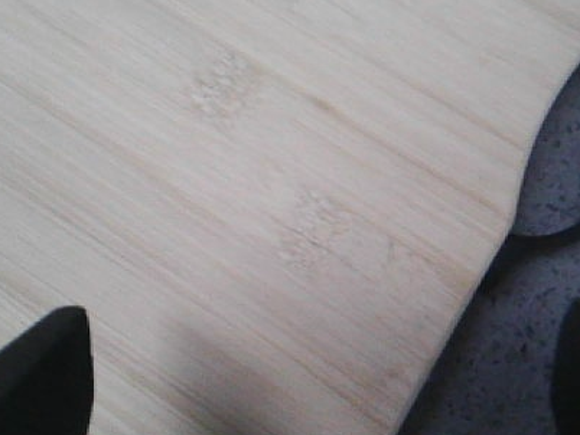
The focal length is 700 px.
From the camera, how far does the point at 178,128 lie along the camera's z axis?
18.3 centimetres

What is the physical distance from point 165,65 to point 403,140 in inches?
2.60

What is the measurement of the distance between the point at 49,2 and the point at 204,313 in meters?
0.094

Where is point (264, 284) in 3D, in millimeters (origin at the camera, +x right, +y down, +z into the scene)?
(-6, 16, 173)

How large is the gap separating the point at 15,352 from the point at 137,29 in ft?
0.371

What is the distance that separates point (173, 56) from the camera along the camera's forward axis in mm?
188

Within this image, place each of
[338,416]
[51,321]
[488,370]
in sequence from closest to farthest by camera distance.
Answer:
[51,321], [338,416], [488,370]

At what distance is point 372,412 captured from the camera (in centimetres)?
16.5

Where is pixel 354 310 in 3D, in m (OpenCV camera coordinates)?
(0.015, 0.022, 0.171)

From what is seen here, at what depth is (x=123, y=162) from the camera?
7.11 inches

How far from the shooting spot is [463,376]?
185 mm

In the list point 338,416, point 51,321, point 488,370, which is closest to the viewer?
point 51,321

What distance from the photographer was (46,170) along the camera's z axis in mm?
180

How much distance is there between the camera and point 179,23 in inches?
7.49

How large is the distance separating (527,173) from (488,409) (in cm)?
6.6

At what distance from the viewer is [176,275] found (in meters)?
0.173

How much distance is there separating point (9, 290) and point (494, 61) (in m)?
0.136

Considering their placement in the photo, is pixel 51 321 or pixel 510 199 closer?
pixel 51 321

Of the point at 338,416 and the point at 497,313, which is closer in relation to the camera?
the point at 338,416

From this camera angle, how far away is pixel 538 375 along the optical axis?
0.607 ft

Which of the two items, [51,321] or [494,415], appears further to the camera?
[494,415]

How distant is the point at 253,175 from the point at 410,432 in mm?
76

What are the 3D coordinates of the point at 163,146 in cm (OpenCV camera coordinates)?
(-3.2, -1.8, 18.2)
